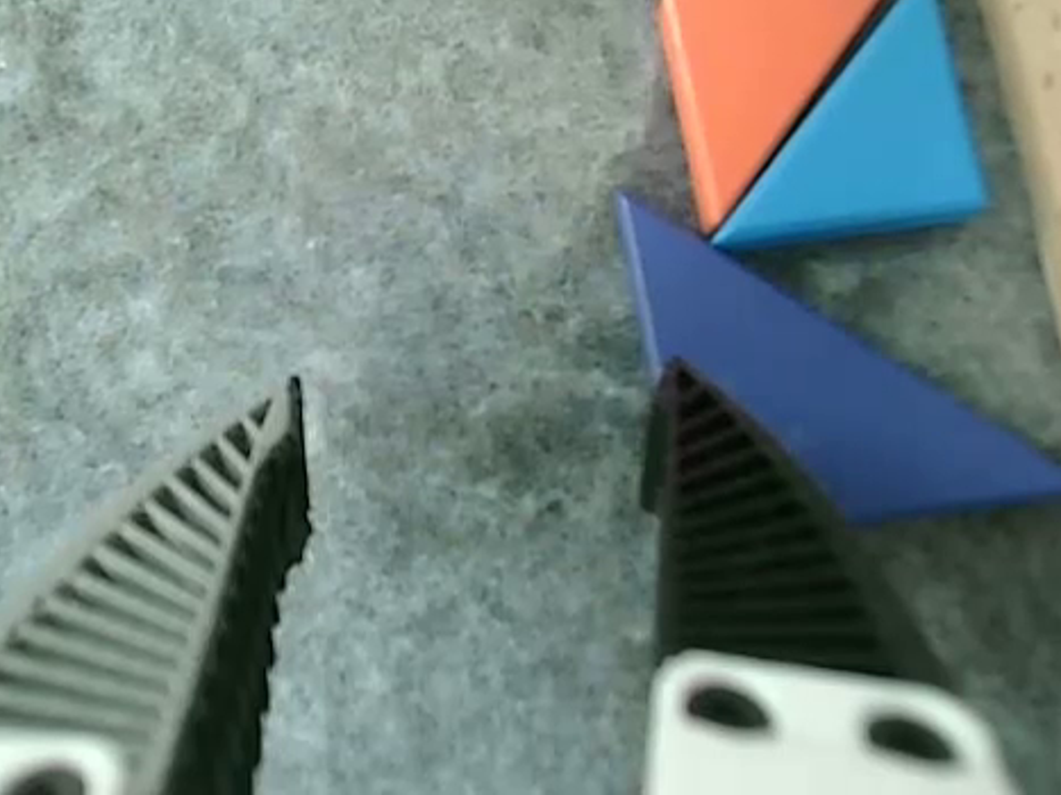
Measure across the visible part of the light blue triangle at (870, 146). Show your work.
Actual span: about 2.4 cm
Endpoints: (815, 104), (964, 219)
Apparent span = sqrt((964 - 815)^2 + (219 - 104)^2) = 188 px
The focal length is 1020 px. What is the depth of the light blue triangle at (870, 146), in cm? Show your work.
Depth = focal length * actual span / apparent span = 1020 * 2.4 / 188 = 13.0 cm
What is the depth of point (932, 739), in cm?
7.1
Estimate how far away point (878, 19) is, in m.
0.143
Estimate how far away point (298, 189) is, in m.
0.164
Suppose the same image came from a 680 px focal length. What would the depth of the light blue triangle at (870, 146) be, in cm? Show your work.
Depth = focal length * actual span / apparent span = 680 * 2.4 / 188 = 8.7 cm
